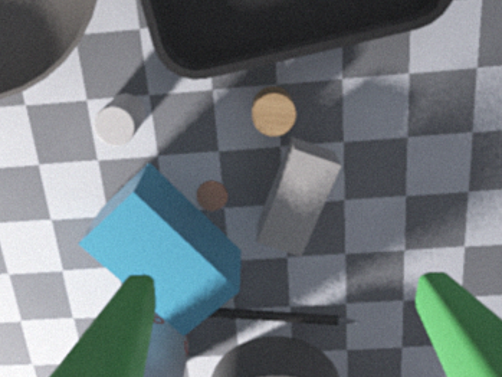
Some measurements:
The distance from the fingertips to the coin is 11.8 in.
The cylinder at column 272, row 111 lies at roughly 14.1 in from the camera.
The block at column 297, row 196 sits 10.6 in from the gripper's fingertips.
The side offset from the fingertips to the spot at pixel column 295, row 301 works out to 1.6 in right.
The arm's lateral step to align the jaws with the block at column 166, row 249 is 2.0 in left.
